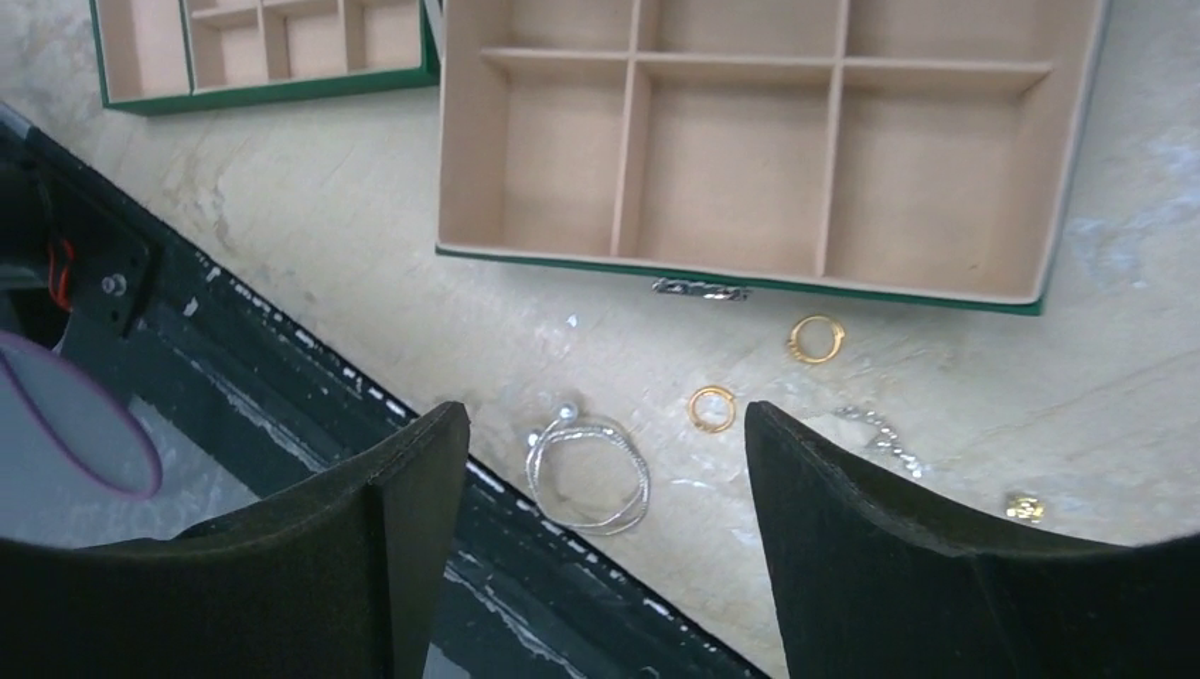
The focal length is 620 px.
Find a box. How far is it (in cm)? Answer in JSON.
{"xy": [801, 144], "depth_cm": 26.2}
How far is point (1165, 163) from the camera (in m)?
0.231
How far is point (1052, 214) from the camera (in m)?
0.192
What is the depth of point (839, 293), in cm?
22.0
